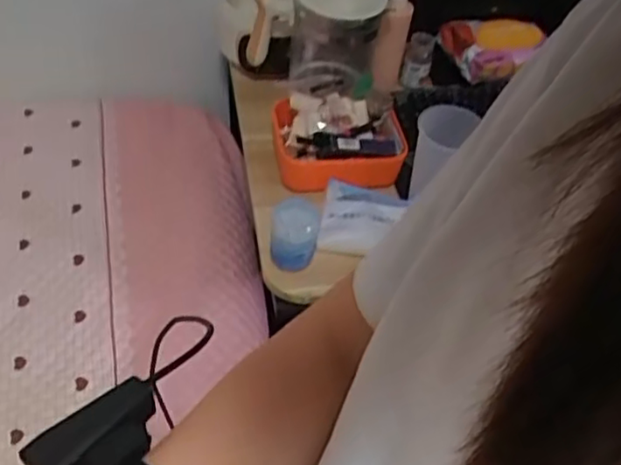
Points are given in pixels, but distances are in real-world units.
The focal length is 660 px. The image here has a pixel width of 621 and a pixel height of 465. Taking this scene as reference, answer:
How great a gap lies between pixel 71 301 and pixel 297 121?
0.42 m

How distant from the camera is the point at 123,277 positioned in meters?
0.99

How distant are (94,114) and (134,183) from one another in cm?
18.5

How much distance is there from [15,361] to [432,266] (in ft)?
2.57

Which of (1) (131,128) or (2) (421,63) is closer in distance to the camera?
(2) (421,63)

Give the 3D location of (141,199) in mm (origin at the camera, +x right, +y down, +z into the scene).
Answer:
(-278, -54, 1077)

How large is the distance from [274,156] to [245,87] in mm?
139

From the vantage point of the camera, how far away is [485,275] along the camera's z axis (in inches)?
10.44

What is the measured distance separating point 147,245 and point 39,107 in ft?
1.22

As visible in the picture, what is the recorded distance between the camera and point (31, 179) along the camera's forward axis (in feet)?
3.73

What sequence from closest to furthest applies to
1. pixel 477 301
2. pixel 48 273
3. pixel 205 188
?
pixel 477 301 < pixel 48 273 < pixel 205 188

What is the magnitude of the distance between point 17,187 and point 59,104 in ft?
0.54

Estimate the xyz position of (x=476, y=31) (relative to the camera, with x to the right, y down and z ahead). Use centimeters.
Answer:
(28.2, -34.3, 111.5)

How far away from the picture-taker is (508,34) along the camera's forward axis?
1064 mm

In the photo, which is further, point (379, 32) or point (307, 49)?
point (307, 49)

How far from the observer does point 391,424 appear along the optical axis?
12.34 inches

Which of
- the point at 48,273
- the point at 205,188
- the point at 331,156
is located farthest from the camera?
the point at 205,188

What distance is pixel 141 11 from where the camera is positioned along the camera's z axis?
957 millimetres

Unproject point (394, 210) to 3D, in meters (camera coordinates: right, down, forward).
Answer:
(0.105, -0.028, 0.824)

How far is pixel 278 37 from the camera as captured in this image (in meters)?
1.00

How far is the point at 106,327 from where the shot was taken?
3.076ft

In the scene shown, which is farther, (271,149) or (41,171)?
(41,171)

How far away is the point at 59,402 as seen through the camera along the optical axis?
0.86m
